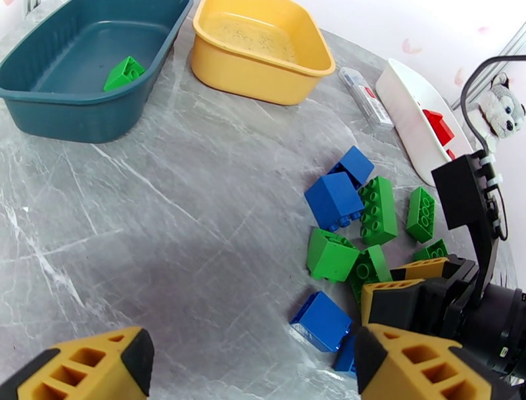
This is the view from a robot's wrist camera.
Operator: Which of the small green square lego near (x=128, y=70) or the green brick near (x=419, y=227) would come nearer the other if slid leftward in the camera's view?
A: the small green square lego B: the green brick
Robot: B
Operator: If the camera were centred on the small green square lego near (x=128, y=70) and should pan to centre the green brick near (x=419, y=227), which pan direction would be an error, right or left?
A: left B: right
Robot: A
